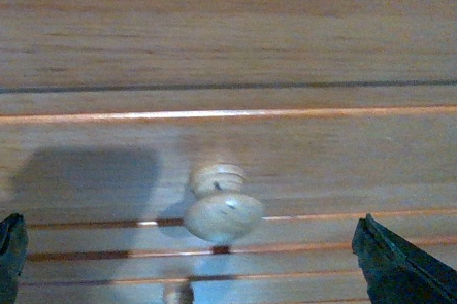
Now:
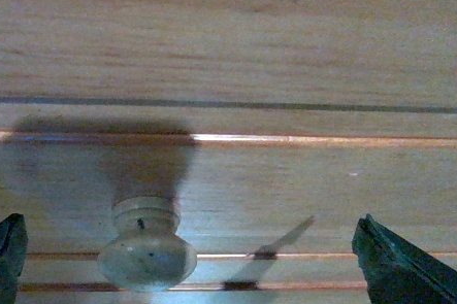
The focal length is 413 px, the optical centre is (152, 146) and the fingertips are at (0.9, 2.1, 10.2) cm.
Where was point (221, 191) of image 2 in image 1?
[281, 157]
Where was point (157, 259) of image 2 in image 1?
[238, 211]
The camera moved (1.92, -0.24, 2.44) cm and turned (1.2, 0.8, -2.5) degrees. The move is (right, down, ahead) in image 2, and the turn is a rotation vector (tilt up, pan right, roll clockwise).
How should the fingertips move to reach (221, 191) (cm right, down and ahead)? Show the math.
Match in image 1: (281, 157)
Lens distortion: small
Corrected for the turn = (281, 157) rotated by (-1.2, -0.8, 2.5) degrees = (274, 171)
Shift in x = 274 − 221 = 53 px
Pixels from centre = 274 − 152 = 122 px
Depth = (focal length × move right − pixels from centre × move ahead) ÷ shift = (413 × 1.92 − 122 × 2.44) ÷ 53 = (792.96 − 297.68) ÷ 53 = 495.28 ÷ 53 = 9.3 cm
Right of the camera = (x − centre x) × depth ÷ focal length = (221 − 152) × 9.3 ÷ 413 = 1.6 cm
Down from the camera = (y − centre y) × depth ÷ focal length = (191 − 146) × 9.3 ÷ 413 = 1.0 cm
From the fingertips = (right, down, depth) − fingertips = (1.6, 1.0, 9.3) − (0.9, 2.1, 10.2) = (0.7, -1.1, -0.9) cm
Between the fingers? maybe
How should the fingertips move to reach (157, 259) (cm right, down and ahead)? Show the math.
Match in image 1: (238, 211)
Lens distortion: small
Corrected for the turn = (238, 211) rotated by (-1.2, -0.8, 2.5) degrees = (229, 223)
Shift in x = 229 − 157 = 72 px
Pixels from centre = 229 − 152 = 77 px
Depth = (focal length × move right − pixels from centre × move ahead) ÷ shift = (413 × 1.92 − 77 × 2.44) ÷ 72 = (792.96 − 187.88) ÷ 72 = 605.08 ÷ 72 = 8.4 cm
Right of the camera = (x − centre x) × depth ÷ focal length = (157 − 152) × 8.4 ÷ 413 = 0.1 cm
Down from the camera = (y − centre y) × depth ÷ focal length = (259 − 146) × 8.4 ÷ 413 = 2.3 cm
From the fingertips = (right, down, depth) − fingertips = (0.1, 2.3, 8.4) − (0.9, 2.1, 10.2) = (-0.8, 0.2, -1.8) cm
Between the fingers? yes
